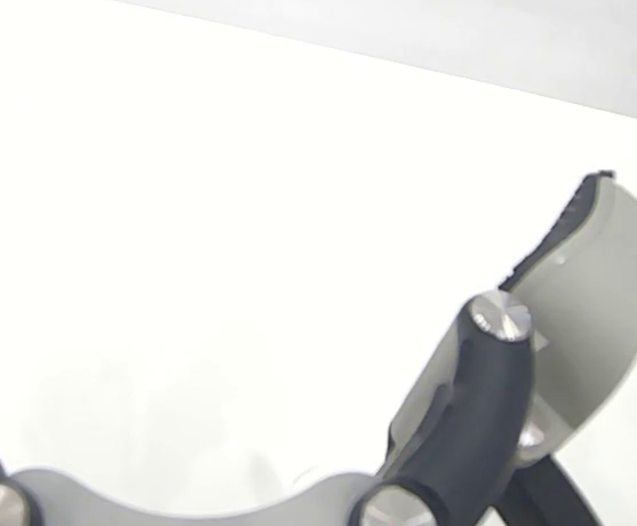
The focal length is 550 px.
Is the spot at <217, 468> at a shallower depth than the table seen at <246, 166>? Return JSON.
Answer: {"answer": true}
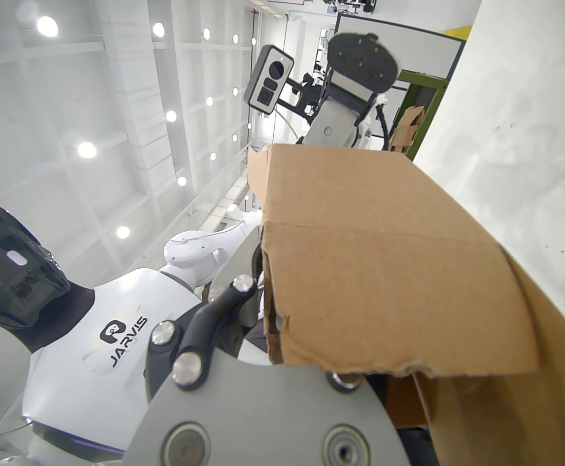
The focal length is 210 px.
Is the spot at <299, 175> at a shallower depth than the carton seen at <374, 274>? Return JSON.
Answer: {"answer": false}
